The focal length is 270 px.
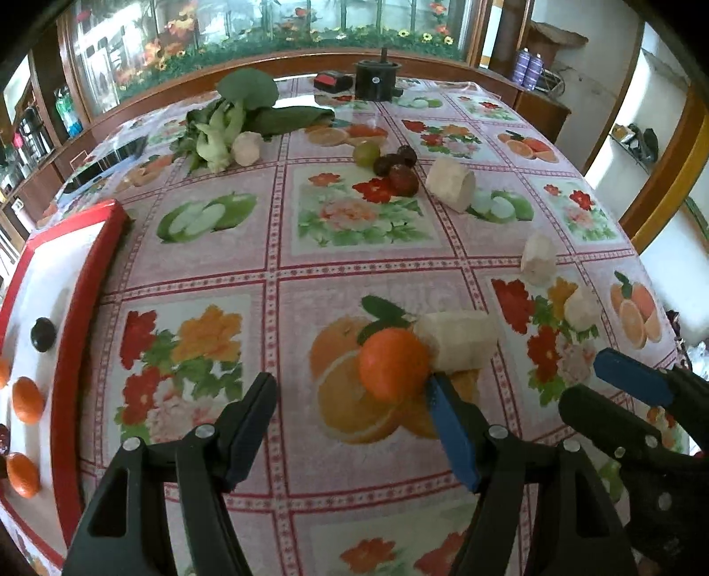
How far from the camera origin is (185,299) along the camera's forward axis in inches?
5.69

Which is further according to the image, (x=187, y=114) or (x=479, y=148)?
(x=479, y=148)

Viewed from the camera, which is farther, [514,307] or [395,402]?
[514,307]

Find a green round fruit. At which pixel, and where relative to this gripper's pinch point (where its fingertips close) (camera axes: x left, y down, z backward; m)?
(366, 152), offset (-0.014, -0.162, -0.071)

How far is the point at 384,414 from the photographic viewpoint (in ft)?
0.396

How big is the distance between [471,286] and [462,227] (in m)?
0.052

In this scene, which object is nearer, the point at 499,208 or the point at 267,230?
the point at 267,230

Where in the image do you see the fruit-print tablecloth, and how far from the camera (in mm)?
(355, 266), 160 mm

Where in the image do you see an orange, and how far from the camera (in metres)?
[392,366], 0.106 metres

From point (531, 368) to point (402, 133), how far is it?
0.266 metres

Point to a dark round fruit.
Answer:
(43,334)

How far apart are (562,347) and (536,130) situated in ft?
1.236

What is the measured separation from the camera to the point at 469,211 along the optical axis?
0.194m

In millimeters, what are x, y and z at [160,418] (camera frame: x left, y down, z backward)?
(101, 60, -110)

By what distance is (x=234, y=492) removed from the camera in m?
0.097

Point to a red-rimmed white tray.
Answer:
[88, 283]

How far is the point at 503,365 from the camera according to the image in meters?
0.134

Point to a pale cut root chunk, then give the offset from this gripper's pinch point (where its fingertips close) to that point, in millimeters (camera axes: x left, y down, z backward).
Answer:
(460, 338), offset (-49, -20, 16)

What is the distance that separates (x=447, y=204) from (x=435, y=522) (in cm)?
20.5

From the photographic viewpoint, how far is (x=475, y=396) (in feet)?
0.412

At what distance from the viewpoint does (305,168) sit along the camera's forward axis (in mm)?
209

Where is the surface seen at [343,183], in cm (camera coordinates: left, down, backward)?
(0.6, -9.6, -20.0)

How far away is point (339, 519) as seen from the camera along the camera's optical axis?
0.095 m
